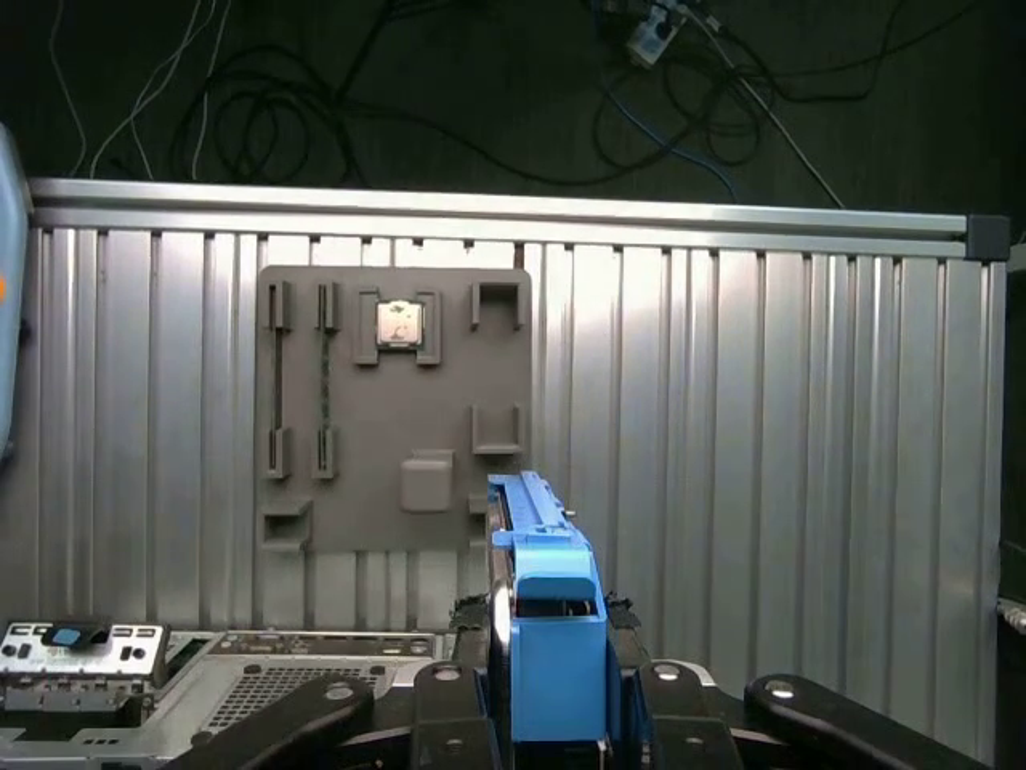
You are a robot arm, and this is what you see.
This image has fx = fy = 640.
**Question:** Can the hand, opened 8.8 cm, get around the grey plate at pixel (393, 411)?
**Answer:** No.

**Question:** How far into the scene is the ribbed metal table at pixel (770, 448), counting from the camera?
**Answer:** ~51.7 cm.

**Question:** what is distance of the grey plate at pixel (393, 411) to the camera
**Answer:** ~48.5 cm.

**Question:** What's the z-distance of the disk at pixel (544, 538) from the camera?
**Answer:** ~15.5 cm.

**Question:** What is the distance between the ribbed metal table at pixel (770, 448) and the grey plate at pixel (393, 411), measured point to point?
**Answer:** ~30.4 cm.

